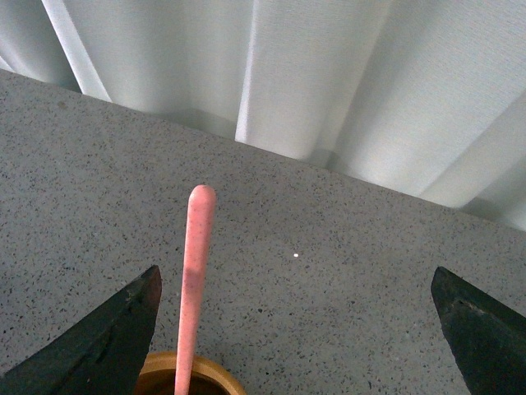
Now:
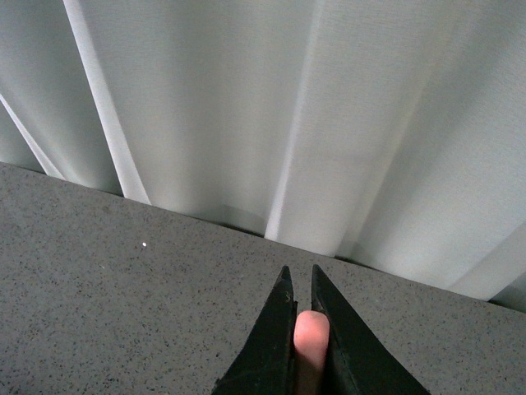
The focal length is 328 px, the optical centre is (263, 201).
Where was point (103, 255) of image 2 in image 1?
[58, 151]
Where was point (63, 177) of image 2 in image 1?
[12, 69]
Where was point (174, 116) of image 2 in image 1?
out of view
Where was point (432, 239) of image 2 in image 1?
[407, 139]
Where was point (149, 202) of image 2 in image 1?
[110, 98]
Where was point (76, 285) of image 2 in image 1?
[29, 180]
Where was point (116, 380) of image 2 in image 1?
[72, 269]
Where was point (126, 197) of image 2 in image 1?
[84, 93]
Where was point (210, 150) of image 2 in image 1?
[171, 32]
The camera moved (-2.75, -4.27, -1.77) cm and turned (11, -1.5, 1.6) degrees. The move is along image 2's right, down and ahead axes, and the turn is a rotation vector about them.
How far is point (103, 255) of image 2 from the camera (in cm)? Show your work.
Match in image 1: (58, 151)
Lens distortion: small
Corrected for the turn = (58, 151) rotated by (-11, 1.5, -1.6) degrees = (71, 220)
Shift in y = 220 − 255 = -35 px
Pixels from centre = 220 − 201 = 19 px
Depth = (focal length × move down − pixels from centre × move ahead) / shift = (328 × (-4.27) − 19 × (-1.77)) / (-35) = (-1400.56 − (-33.63)) / (-35) = -1366.93 / (-35) = 39.1 cm
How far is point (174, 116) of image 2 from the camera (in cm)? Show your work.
Match in image 1: out of view, so can't triangulate
Estimated depth ≈ 32.5 cm
